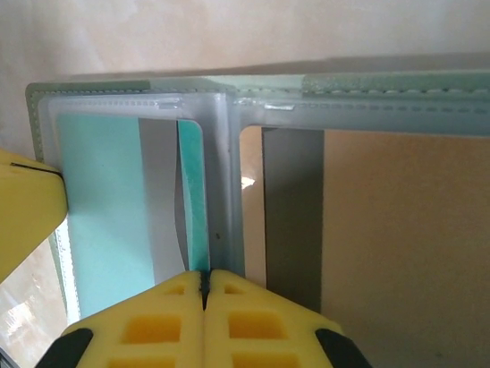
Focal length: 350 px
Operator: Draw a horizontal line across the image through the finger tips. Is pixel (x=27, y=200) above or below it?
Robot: above
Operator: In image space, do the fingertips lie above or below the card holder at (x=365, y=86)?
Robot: below
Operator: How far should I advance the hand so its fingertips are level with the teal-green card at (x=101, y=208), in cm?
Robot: 3.0 centimeters
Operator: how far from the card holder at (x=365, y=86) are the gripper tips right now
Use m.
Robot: 0.063 meters
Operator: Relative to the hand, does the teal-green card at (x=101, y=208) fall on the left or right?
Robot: left
